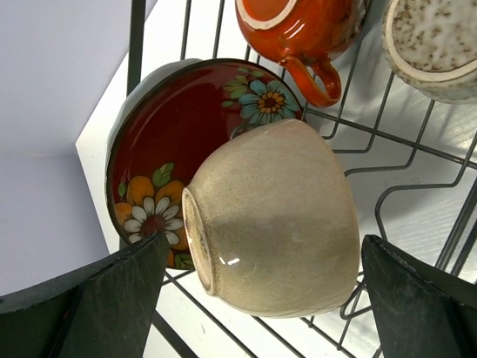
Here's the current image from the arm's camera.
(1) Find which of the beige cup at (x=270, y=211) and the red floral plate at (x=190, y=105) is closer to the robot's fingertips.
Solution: The beige cup.
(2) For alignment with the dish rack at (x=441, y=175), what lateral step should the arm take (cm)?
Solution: Right by 11.4 cm.
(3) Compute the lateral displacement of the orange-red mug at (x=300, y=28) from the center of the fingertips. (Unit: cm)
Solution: Right by 1.8 cm.
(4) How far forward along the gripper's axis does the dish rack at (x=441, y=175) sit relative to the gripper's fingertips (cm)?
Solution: Around 7.6 cm.
